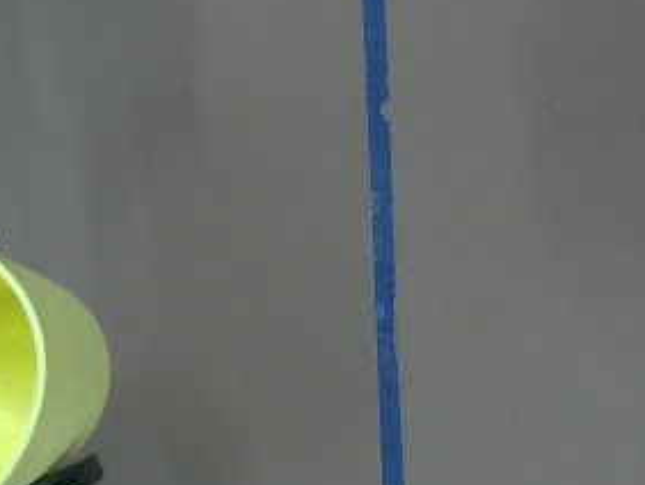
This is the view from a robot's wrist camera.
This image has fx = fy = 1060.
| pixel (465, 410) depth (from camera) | 42.0 centimetres |
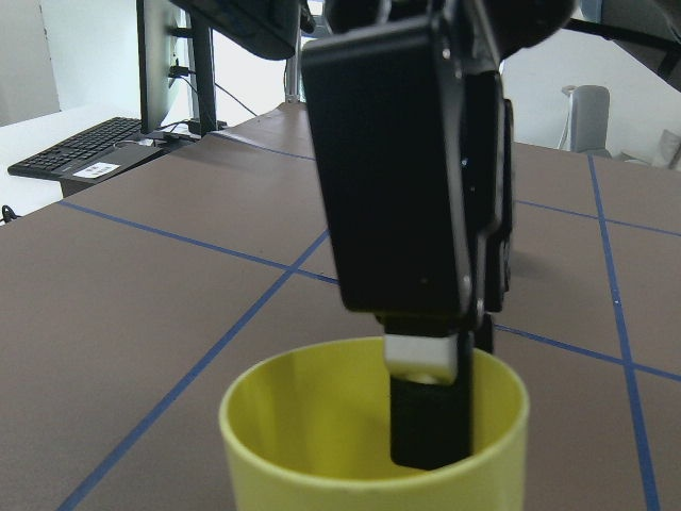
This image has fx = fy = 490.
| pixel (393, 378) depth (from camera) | 14.8 centimetres |
